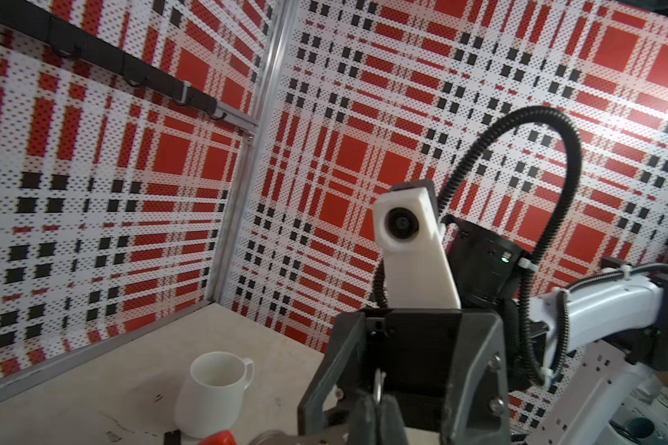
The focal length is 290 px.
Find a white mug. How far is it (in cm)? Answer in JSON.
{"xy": [221, 373], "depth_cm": 47.8}
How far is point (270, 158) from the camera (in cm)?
75.5
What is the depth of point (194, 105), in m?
0.512
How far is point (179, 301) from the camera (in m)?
0.726
